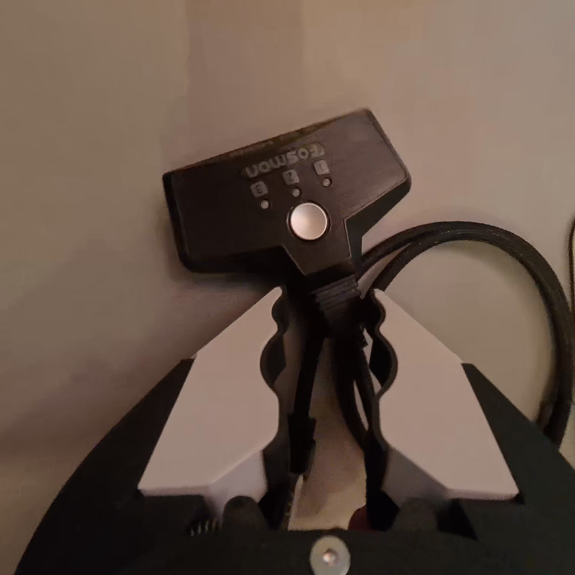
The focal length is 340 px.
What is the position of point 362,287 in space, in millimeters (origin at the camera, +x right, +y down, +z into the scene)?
(38, 2, 163)

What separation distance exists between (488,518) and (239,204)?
4.81 inches

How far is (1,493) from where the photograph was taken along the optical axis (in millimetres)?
131

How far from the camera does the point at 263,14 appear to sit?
168 millimetres

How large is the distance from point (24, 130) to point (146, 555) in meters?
0.155

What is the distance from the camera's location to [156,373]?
0.474 ft

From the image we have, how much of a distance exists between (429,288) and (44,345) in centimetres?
17.0

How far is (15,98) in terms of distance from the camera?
0.484ft

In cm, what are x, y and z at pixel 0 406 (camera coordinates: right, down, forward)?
(-10.4, 4.5, 13.4)

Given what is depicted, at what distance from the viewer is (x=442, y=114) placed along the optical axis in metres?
0.181

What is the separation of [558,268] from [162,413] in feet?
0.729

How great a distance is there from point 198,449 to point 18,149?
138 millimetres

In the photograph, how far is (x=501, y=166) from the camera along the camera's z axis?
185 mm

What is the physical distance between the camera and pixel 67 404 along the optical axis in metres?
0.138

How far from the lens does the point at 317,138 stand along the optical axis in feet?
0.468

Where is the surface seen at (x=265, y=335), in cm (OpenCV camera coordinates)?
(-0.6, 1.6, 10.3)

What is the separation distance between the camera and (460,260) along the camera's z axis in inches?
6.88
